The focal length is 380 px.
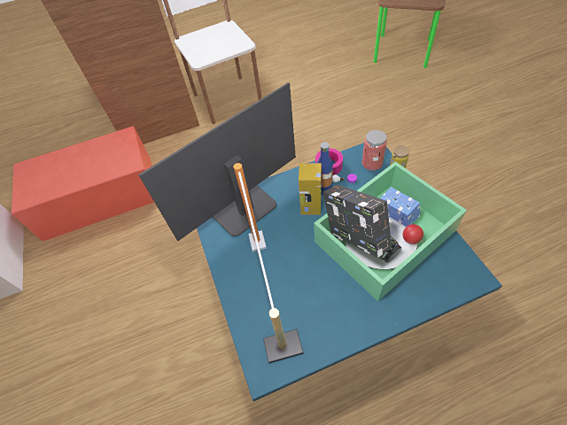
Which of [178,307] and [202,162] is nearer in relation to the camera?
[202,162]

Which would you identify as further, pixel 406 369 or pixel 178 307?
pixel 178 307

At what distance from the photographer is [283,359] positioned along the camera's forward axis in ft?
3.691

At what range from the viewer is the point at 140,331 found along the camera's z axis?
1.868 metres

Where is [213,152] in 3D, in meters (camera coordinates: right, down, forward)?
(-0.215, -0.185, 1.175)

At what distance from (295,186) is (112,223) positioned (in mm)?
1320

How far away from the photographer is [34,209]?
6.697ft

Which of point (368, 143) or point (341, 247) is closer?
point (341, 247)

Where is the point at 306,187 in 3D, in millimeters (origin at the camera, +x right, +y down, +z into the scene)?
(80, -86, 1299)

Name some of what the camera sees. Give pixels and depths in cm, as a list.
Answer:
- bottle (325, 166): 136.5 cm
- jar (374, 150): 143.4 cm
- box (401, 207): 127.6 cm
- monitor (211, 172): 121.8 cm

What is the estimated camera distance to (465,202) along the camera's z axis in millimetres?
2155

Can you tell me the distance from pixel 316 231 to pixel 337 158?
396mm

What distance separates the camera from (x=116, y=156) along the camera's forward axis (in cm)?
219.5

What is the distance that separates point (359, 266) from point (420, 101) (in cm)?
193.5

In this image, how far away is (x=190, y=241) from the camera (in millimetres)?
2154

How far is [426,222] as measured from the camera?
1.364 m

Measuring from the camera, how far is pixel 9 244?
6.857 ft

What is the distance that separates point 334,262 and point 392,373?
70.9 cm
